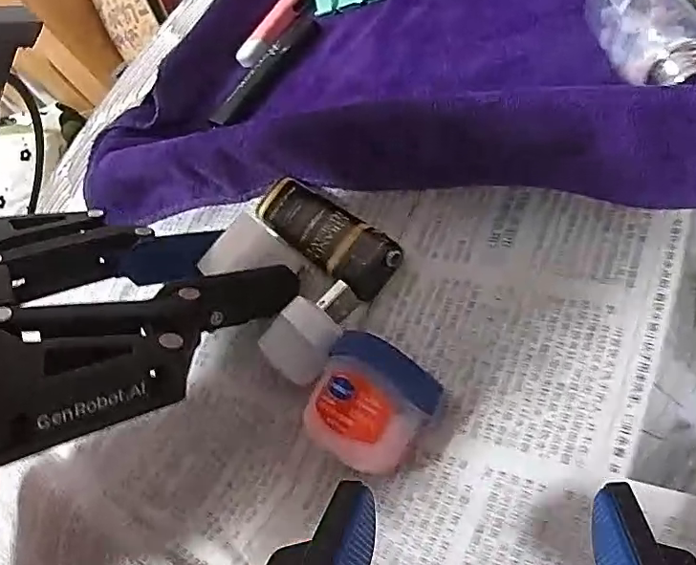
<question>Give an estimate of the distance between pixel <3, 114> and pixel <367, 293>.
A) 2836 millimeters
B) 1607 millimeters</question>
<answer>B</answer>
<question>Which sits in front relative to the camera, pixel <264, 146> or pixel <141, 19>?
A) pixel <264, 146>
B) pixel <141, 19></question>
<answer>A</answer>
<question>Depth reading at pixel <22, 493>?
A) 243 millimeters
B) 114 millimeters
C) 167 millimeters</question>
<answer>A</answer>
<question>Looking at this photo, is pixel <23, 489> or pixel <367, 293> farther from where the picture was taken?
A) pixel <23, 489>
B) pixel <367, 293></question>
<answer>A</answer>
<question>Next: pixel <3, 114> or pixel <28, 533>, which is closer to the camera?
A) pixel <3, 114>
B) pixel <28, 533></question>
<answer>B</answer>
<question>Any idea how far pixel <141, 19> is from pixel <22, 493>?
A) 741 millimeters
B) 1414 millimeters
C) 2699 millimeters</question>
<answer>A</answer>
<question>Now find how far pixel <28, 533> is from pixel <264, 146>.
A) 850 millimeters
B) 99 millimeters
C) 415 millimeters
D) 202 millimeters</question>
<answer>D</answer>
